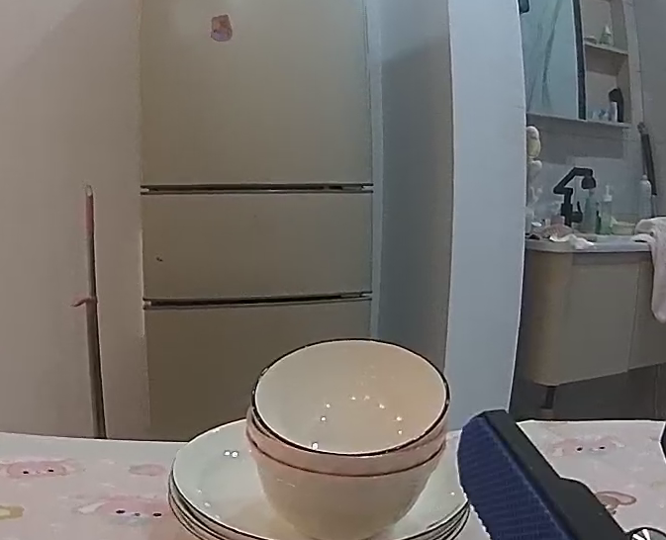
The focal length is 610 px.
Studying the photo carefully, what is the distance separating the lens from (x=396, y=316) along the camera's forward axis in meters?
1.869

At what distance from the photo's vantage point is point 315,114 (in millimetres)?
1311

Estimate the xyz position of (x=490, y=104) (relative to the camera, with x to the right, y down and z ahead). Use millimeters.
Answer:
(427, -424, 1531)

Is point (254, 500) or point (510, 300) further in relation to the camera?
point (510, 300)

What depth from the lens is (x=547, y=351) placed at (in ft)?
5.632

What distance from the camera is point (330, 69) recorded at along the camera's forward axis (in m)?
1.311

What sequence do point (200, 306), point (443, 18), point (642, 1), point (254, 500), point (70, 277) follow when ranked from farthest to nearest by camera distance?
point (642, 1) → point (70, 277) → point (443, 18) → point (200, 306) → point (254, 500)

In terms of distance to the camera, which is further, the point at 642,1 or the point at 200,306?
the point at 642,1

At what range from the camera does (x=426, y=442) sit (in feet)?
1.048

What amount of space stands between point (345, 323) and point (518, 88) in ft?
2.588

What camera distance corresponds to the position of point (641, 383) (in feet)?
7.555

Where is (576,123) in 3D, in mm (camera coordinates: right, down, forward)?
(940, -529, 2132)

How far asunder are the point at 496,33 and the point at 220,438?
1414mm

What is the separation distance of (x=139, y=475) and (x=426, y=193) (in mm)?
1334

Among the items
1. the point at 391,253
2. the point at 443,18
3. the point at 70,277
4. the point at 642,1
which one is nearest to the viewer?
the point at 443,18

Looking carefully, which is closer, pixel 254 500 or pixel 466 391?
pixel 254 500

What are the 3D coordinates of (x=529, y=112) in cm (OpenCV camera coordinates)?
(71.9, -54.1, 204.5)

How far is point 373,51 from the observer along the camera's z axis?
193.3cm

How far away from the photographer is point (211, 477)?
416 millimetres

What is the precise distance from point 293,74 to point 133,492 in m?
1.049

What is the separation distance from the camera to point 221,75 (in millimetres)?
1236

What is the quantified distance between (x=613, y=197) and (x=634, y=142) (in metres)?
0.285

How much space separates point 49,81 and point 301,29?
0.792m
